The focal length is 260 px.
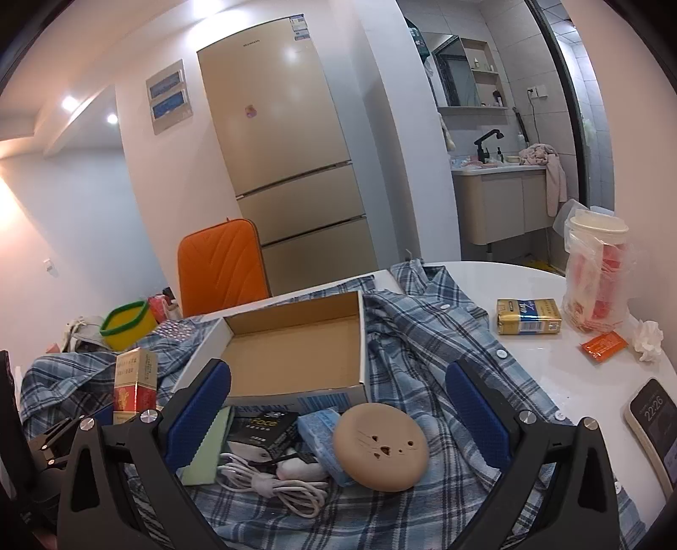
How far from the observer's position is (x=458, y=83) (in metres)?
1.224

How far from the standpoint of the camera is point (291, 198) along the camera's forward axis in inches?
41.35

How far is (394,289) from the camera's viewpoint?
1.492 feet

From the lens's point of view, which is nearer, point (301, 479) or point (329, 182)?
point (301, 479)

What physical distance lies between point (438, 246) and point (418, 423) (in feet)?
3.947

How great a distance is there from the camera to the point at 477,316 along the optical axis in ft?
0.957

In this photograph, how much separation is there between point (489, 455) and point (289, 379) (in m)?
0.275

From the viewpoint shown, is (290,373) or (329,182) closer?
(290,373)

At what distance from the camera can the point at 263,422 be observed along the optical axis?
0.213m

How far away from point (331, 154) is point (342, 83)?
77.2 centimetres

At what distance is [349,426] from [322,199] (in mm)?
1009

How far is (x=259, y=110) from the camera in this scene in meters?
0.877

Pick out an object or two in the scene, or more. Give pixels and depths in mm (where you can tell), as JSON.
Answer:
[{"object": "phone", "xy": [652, 418]}, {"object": "box", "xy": [295, 346], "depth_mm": 362}, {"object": "blue tissue pack", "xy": [320, 431], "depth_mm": 190}, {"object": "black packet", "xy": [265, 427], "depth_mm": 204}, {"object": "gold pack", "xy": [528, 321], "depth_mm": 245}, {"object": "white table", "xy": [562, 376]}]

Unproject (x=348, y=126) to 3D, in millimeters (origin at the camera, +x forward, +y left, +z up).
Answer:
(1395, -60, 987)

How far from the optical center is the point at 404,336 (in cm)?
28.8

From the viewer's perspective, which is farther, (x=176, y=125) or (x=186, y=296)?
(x=176, y=125)

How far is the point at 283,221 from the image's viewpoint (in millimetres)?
1089

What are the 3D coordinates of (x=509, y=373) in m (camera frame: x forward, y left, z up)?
(0.207, -0.170, -0.087)
